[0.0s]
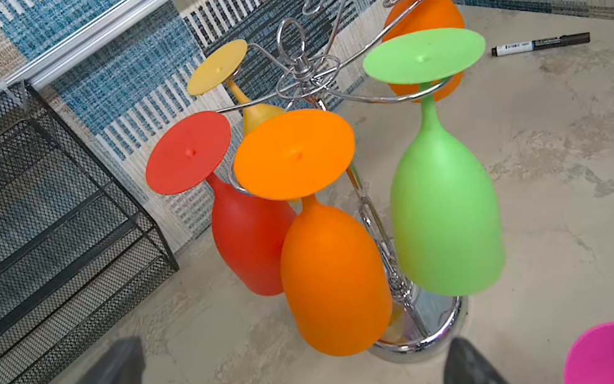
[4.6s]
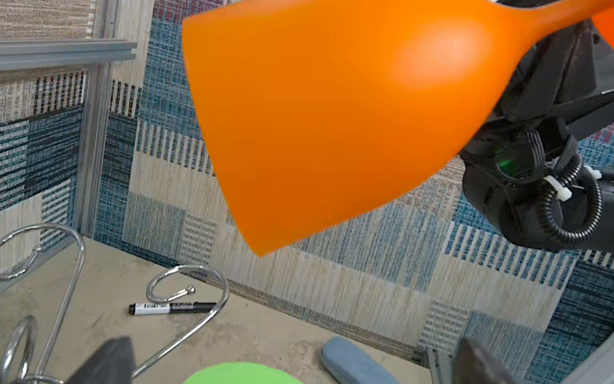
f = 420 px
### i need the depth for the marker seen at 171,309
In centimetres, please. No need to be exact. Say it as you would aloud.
seventy-three centimetres

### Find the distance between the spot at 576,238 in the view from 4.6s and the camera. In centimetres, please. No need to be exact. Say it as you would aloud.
thirty-six centimetres

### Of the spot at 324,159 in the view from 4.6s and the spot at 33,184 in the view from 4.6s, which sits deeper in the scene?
the spot at 33,184 in the view from 4.6s

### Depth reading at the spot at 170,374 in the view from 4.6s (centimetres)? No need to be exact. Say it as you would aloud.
sixty-three centimetres

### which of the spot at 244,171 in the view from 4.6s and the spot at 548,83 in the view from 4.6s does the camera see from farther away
the spot at 548,83 in the view from 4.6s

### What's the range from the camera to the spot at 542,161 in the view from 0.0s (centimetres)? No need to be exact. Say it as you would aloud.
fifty-eight centimetres

